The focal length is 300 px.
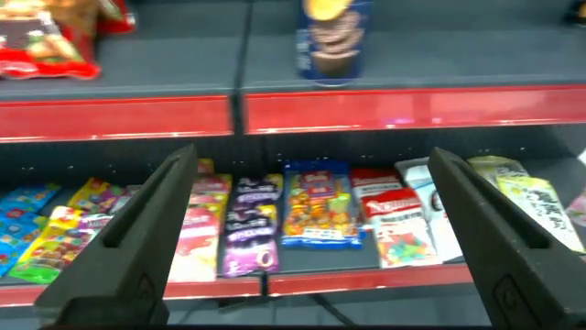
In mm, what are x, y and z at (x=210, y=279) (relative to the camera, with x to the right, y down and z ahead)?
(-160, 207, 589)

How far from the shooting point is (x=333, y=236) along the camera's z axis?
61.4cm

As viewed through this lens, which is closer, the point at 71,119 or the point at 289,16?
the point at 71,119

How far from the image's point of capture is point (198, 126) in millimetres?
309

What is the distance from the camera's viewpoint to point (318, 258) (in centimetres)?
61.0

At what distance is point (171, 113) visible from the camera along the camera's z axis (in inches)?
11.93

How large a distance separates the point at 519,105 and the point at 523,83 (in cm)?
2.2

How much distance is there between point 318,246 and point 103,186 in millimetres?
541

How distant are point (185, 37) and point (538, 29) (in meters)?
0.479

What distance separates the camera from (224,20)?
0.450 m

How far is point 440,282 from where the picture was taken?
618 mm

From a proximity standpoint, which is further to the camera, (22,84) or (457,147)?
(457,147)

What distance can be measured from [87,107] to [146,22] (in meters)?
0.220

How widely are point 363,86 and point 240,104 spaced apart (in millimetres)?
125

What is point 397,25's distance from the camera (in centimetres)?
41.9

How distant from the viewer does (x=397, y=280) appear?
2.002ft

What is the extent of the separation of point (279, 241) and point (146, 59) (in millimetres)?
417

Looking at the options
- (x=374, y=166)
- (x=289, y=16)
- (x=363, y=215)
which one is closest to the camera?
(x=289, y=16)

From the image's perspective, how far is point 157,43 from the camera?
39.3cm

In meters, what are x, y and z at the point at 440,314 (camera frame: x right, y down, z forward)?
(0.452, 0.429, 0.913)

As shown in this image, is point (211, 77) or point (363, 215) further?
point (363, 215)

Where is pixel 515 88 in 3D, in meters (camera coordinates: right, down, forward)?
(0.227, -0.086, 0.304)

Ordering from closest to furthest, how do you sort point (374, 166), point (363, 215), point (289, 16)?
point (289, 16) → point (363, 215) → point (374, 166)
